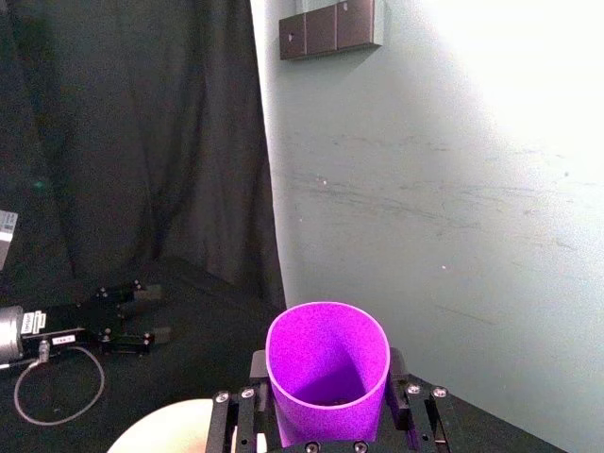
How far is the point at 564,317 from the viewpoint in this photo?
615mm

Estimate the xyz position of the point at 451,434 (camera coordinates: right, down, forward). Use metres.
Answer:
(0.048, 0.066, 0.117)

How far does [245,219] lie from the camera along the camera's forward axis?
3.289ft

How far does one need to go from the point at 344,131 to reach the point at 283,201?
28.7 cm

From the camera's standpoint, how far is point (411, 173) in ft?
2.468

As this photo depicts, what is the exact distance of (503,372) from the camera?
0.709 meters

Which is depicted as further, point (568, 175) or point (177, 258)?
point (177, 258)

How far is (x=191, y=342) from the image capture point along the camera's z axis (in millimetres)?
587

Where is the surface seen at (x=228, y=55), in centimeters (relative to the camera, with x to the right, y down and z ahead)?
(-17.9, -42.4, 91.1)

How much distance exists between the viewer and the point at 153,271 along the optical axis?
33.82 inches

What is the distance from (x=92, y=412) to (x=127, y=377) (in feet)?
0.213

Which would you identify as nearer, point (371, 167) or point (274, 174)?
point (371, 167)

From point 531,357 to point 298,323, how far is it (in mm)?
683

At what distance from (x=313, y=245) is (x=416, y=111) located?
43.4cm

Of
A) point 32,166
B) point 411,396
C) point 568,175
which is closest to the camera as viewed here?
point 411,396

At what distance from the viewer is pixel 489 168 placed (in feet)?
2.124

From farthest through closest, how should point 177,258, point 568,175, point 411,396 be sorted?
1. point 177,258
2. point 568,175
3. point 411,396

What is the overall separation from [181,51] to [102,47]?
0.170 m

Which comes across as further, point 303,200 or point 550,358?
point 303,200

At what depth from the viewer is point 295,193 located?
100.2 centimetres

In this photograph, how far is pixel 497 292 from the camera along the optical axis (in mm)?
683

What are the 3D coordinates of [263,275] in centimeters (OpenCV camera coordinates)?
(-9.9, 12.6, 98.2)

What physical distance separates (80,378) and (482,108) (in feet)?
2.468
